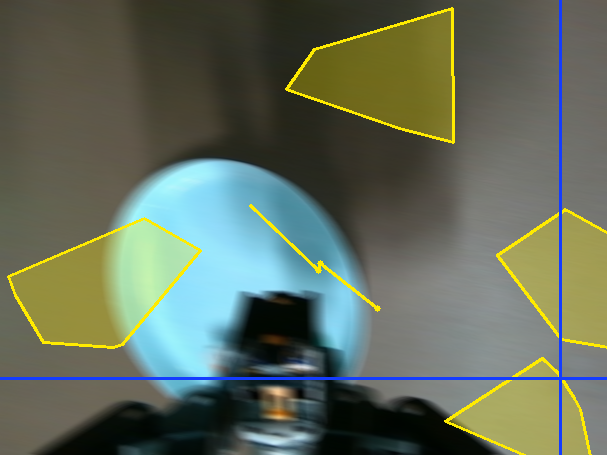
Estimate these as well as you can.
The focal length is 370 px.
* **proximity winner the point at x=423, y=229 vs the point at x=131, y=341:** The point at x=423, y=229
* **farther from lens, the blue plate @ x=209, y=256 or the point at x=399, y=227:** The blue plate @ x=209, y=256
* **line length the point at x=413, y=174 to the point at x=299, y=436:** 5.5 in
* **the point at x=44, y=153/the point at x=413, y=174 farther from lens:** The point at x=44, y=153
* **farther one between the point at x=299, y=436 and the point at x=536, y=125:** The point at x=536, y=125
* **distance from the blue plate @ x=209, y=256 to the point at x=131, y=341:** 3.6 in
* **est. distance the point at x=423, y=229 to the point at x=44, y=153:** 11.4 in
